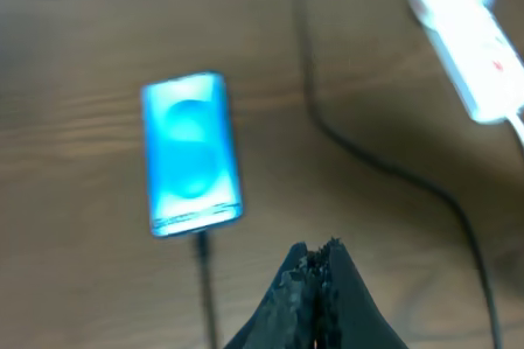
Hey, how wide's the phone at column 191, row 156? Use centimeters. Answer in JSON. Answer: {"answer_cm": 8.2}
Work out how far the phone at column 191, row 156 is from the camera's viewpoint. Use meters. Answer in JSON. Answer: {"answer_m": 0.346}
